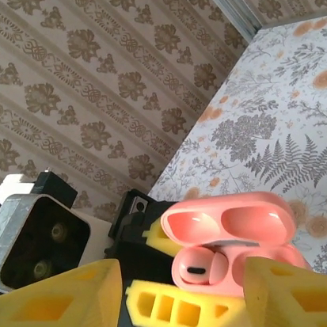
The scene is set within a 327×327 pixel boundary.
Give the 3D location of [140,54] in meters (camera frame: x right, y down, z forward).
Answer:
(-0.052, -0.251, 0.705)

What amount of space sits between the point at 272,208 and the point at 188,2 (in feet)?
2.40

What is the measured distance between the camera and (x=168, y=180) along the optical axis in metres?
0.67

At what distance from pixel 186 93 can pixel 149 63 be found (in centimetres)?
12.2

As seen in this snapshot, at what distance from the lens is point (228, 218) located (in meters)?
0.13

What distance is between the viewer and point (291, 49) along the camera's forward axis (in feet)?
1.95

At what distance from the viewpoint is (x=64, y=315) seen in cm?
6.3

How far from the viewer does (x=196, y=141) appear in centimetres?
67.3

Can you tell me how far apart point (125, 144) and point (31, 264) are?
1.997ft

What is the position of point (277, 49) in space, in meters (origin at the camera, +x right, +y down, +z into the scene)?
(0.240, -0.240, 0.631)

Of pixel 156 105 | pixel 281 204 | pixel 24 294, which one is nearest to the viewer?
pixel 24 294

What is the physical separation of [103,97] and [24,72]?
0.544 feet

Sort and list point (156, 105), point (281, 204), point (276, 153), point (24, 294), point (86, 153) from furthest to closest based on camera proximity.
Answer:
point (156, 105), point (86, 153), point (276, 153), point (281, 204), point (24, 294)

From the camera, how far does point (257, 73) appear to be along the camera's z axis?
640mm

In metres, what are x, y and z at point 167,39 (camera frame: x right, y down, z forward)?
(0.010, -0.295, 0.723)

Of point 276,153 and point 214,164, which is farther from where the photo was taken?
point 214,164

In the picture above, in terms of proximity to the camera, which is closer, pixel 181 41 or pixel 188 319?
pixel 188 319

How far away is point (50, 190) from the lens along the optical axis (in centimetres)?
16.1

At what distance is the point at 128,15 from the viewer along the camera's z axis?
0.68m

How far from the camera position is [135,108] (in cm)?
72.9

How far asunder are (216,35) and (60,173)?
0.51m

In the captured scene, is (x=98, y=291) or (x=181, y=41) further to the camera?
(x=181, y=41)

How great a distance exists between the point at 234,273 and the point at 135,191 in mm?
100
